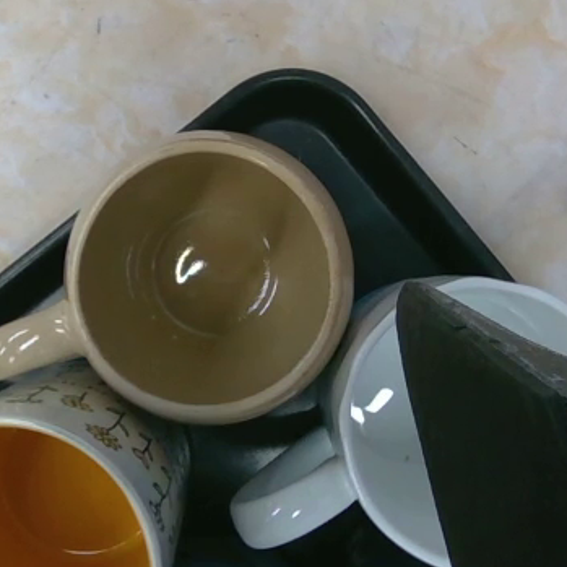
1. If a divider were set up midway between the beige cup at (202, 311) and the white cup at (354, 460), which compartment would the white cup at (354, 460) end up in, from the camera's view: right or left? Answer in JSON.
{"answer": "right"}
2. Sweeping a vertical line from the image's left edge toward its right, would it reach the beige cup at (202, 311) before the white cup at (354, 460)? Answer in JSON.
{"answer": "yes"}
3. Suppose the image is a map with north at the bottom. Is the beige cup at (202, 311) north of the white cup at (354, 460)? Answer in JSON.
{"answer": "no"}
